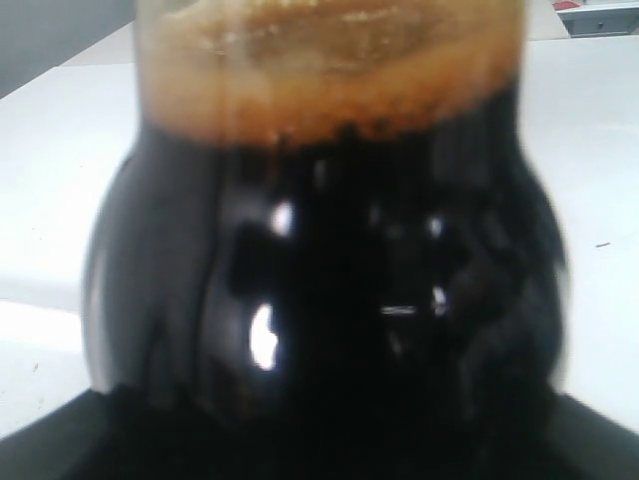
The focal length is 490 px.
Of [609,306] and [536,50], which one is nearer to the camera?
[609,306]

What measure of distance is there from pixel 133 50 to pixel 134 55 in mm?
35

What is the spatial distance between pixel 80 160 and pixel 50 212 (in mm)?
83

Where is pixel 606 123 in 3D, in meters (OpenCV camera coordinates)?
(0.219, -0.071, 0.377)

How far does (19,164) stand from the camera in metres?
0.475

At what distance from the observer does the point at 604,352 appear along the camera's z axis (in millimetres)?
218

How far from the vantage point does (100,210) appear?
38.1cm

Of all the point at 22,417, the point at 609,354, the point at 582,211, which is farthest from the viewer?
the point at 582,211

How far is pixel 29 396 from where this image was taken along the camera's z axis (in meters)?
0.258

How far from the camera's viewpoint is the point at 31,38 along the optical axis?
43.80 inches

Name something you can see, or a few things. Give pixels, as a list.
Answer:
- bottle (329, 301)

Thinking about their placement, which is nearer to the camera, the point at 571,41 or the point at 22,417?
the point at 22,417

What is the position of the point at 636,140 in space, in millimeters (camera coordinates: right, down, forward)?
(225, -54, 350)

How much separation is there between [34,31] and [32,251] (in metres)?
0.984

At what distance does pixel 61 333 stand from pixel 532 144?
0.343m

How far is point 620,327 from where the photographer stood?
0.745 ft

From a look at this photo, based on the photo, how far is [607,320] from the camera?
23.2cm

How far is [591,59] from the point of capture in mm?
478
